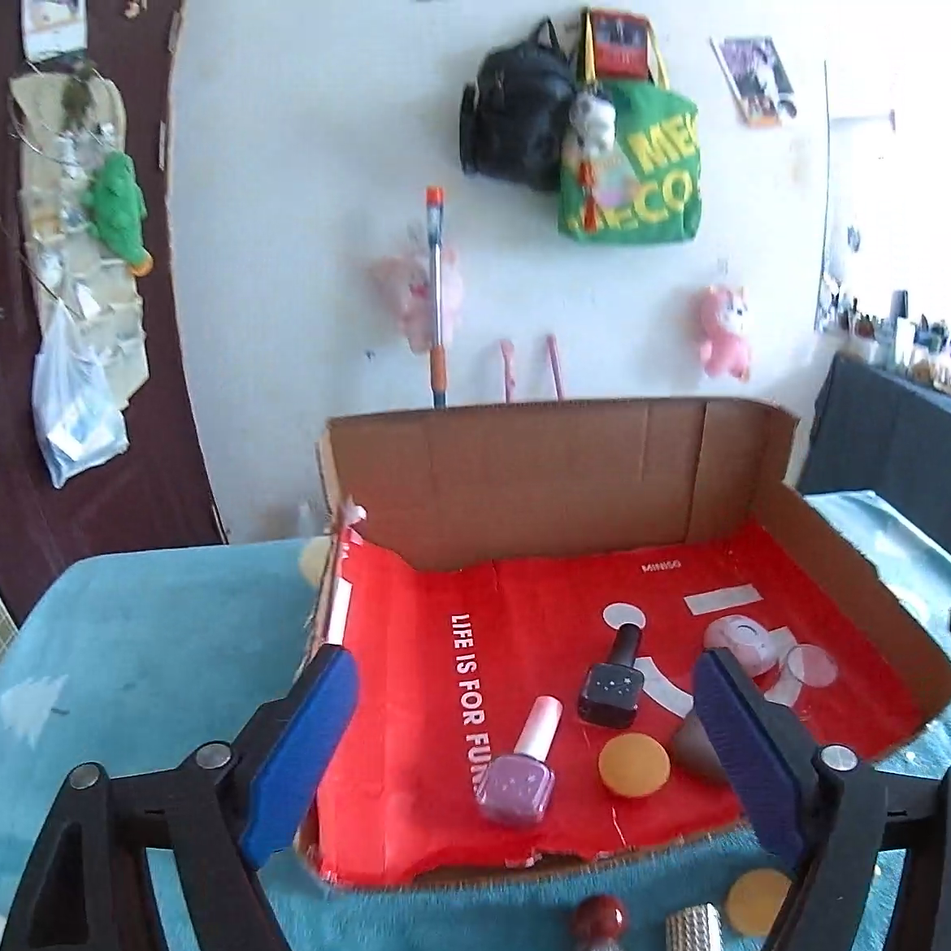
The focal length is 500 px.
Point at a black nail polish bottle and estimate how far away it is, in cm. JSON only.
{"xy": [613, 688], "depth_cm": 27.1}
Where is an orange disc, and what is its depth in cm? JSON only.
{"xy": [759, 901], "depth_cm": 16.2}
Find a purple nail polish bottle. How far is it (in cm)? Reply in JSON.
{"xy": [523, 769], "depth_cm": 22.9}
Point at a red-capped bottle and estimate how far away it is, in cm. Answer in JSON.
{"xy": [598, 948], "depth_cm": 14.9}
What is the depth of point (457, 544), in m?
0.390
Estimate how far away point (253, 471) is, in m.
1.259
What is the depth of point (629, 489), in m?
0.393
